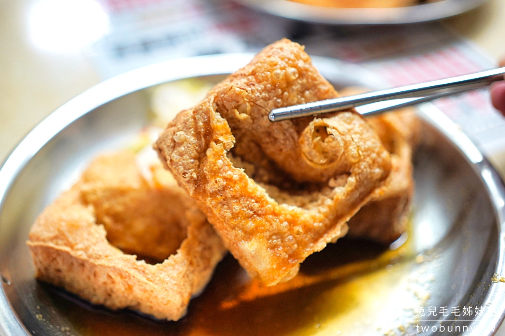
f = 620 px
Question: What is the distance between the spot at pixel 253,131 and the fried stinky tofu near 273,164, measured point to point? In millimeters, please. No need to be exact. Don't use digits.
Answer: Fourteen millimetres

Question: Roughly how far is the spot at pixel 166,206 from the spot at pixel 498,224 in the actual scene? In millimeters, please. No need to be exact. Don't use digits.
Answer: One hundred one millimetres

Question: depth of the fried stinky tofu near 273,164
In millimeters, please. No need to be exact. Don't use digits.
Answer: One hundred seventy-eight millimetres

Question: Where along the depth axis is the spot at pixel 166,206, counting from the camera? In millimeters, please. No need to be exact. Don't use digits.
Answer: One hundred ninety-three millimetres

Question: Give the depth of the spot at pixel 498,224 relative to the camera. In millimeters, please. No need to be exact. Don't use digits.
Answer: One hundred eighty-six millimetres

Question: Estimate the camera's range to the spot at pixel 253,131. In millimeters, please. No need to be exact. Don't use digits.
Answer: One hundred seventy millimetres

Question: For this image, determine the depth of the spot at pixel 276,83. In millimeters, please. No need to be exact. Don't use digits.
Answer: One hundred sixty-six millimetres

